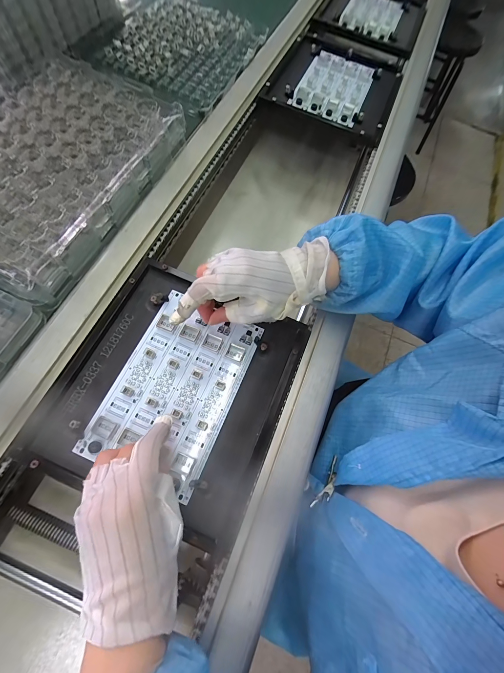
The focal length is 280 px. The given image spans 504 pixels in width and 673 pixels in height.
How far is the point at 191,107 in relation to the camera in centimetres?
46.6

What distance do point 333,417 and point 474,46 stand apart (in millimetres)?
2621

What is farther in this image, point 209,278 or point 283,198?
point 283,198

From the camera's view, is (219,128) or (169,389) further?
(219,128)

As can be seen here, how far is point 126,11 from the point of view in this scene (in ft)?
1.730

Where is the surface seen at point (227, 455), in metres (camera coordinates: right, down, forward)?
(-0.026, 0.129, 0.305)

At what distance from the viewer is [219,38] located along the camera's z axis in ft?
1.721

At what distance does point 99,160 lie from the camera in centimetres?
36.6

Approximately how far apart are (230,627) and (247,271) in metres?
0.311

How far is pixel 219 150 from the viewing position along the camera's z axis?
46.5 centimetres

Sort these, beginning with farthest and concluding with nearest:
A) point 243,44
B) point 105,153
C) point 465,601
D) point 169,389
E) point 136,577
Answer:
point 243,44 → point 105,153 → point 169,389 → point 136,577 → point 465,601

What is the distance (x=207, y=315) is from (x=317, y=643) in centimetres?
32.4

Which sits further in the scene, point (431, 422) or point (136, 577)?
point (431, 422)

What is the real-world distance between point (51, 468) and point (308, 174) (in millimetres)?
678

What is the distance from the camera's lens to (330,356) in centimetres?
33.9

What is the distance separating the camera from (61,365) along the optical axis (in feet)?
1.040

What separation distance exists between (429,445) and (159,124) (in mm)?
493

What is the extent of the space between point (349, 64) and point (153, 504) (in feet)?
2.783

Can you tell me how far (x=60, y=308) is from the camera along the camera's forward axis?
13.17 inches

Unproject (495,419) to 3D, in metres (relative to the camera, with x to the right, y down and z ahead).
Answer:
(0.169, 0.058, 0.195)

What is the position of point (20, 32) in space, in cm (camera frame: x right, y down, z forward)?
(-34.1, -44.8, 41.4)

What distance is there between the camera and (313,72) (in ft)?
1.913

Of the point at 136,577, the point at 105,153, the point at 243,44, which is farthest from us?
the point at 243,44
